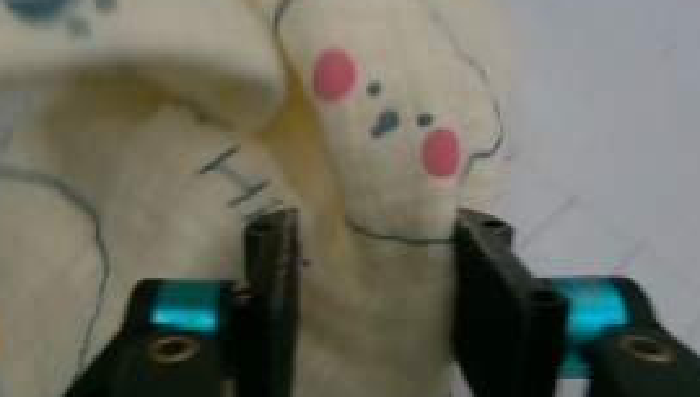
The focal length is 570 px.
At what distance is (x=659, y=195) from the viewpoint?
15.1 cm

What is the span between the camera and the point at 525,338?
0.07 metres

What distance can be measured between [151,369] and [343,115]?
0.164 ft

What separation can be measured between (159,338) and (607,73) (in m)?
0.16

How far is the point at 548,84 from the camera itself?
6.79 inches

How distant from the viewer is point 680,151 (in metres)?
0.16

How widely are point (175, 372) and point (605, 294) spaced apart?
55mm

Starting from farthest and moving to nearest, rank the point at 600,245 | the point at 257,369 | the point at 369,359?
the point at 600,245, the point at 369,359, the point at 257,369

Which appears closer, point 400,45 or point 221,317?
point 221,317

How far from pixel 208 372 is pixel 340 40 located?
0.06m

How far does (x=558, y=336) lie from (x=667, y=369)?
12 mm

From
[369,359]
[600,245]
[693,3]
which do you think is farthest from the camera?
[693,3]

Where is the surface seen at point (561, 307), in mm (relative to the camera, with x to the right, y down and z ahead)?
(25, 13, 69)

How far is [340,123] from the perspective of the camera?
3.62 inches

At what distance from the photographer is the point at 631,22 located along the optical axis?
192 millimetres

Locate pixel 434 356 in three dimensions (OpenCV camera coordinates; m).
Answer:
(0.013, 0.026, 0.091)

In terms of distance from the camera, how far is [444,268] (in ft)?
0.30

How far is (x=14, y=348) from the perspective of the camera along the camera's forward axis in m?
0.09

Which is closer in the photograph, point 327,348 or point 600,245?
point 327,348

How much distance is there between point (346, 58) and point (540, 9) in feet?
0.41

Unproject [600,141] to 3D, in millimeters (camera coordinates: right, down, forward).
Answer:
(68, -15, 160)

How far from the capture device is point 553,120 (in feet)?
0.54

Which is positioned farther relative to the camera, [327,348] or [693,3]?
[693,3]
